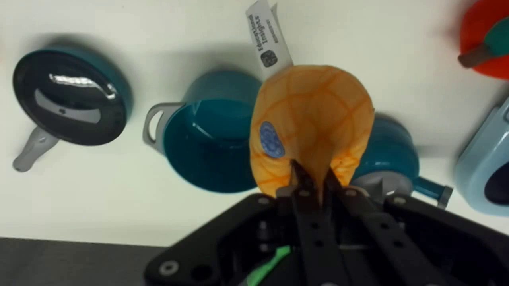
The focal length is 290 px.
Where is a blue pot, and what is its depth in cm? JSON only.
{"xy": [210, 146], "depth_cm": 35.3}
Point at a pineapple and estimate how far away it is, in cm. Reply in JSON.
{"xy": [314, 95], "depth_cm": 15.2}
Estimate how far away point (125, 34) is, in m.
0.292
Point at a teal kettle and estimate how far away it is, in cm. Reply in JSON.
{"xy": [389, 146], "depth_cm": 31.1}
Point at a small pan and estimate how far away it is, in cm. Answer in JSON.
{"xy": [71, 95], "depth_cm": 29.5}
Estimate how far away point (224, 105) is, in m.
0.331
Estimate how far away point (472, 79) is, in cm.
31.4
